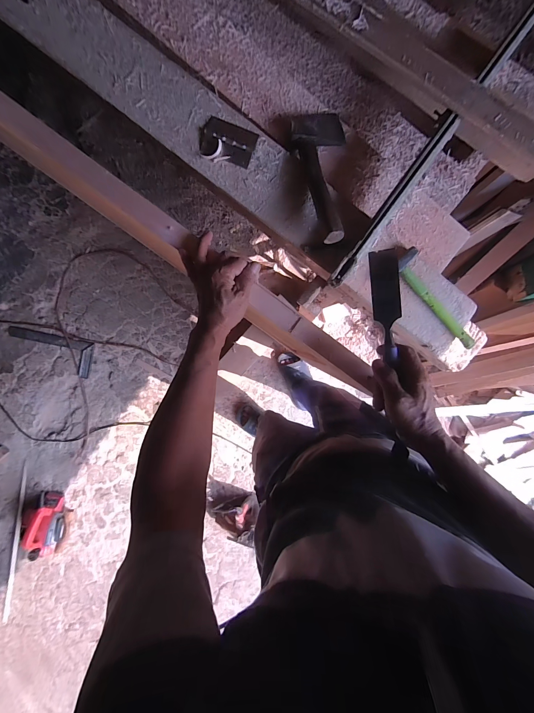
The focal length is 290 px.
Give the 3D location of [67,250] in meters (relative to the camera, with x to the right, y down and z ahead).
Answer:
(-0.844, -0.448, 1.208)

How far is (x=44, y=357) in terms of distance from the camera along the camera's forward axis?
1.226 m

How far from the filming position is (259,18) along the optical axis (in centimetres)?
60.6

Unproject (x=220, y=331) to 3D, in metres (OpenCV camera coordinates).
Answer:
(-0.066, -0.036, 0.407)

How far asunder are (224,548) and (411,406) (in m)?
1.381

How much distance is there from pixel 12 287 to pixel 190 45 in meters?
1.171

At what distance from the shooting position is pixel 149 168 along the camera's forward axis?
1.160 meters

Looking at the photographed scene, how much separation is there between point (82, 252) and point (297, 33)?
1066mm

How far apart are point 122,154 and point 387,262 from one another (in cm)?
123.6

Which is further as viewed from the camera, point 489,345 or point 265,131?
point 489,345

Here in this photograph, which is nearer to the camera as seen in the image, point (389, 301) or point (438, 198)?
point (389, 301)

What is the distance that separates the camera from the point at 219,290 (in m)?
0.407

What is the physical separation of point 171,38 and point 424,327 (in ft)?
2.525

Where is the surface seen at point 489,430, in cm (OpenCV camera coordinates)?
(95.1, 31.7, 122.5)

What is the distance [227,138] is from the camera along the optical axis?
0.554 meters

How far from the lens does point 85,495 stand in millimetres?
1289

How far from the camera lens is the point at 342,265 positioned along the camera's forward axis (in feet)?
1.749

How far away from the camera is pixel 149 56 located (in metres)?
0.553

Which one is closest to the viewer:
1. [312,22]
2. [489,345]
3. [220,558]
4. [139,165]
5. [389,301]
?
[389,301]

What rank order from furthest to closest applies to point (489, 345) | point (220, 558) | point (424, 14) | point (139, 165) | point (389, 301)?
point (220, 558)
point (139, 165)
point (489, 345)
point (424, 14)
point (389, 301)

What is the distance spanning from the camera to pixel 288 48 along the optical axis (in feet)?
2.008

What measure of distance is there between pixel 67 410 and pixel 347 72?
1.493 metres

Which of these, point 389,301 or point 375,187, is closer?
point 389,301
